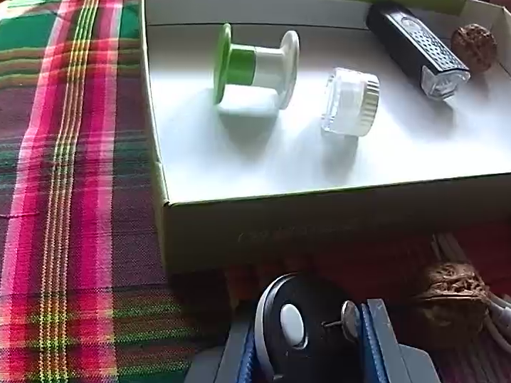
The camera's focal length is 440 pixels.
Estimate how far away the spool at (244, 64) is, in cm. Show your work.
Physical size ≈ 3.2 cm
Opposite edges: (215, 62), (296, 70)
Size in pixels = √((296 − 215)² + (70 − 62)²) = 81 px
Distance from the camera = focal length × physical size / size in pixels = 440 × 3.2 / 81 = 17.4 cm
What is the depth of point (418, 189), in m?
0.134
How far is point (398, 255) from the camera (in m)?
0.158
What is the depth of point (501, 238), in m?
0.176
